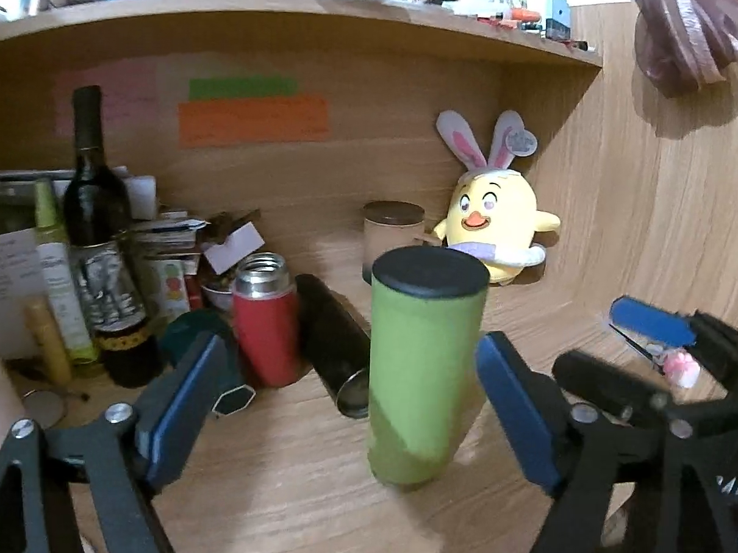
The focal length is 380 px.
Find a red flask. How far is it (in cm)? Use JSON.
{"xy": [267, 325], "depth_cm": 32.4}
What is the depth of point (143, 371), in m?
0.33
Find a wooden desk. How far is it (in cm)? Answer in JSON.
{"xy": [291, 533], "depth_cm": 20.4}
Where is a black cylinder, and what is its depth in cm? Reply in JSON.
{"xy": [337, 353], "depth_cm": 33.2}
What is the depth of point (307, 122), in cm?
50.7
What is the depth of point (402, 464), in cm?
22.4
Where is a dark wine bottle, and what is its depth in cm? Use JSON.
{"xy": [99, 234], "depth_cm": 27.4}
